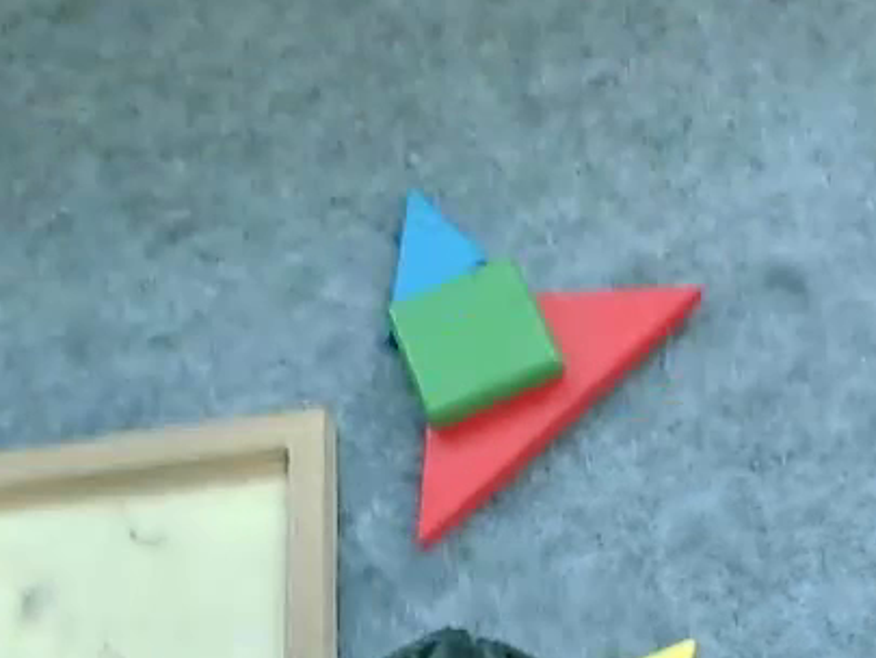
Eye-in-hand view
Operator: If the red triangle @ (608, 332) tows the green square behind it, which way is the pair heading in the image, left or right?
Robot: right
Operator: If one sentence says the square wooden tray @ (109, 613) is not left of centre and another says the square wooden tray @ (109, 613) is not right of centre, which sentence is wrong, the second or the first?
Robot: the first
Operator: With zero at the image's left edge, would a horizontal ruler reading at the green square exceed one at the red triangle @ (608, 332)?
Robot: no
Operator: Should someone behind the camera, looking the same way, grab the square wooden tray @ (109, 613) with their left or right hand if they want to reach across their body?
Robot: right
